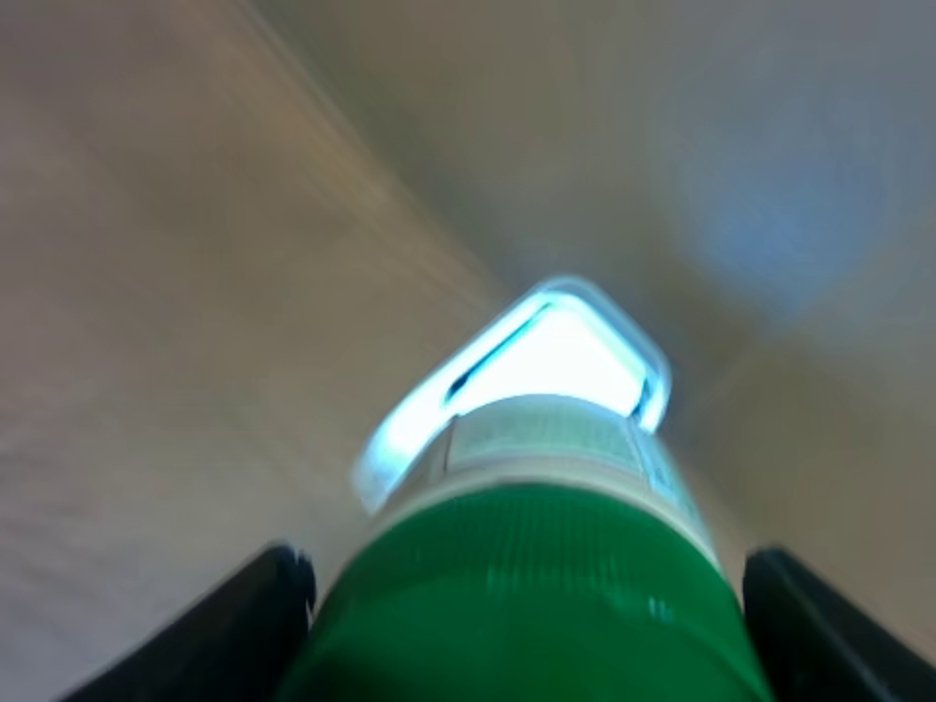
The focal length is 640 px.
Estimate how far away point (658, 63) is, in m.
0.272
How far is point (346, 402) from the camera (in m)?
0.348
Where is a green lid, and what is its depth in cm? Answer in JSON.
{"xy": [529, 595], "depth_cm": 6.8}
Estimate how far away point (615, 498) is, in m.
0.087
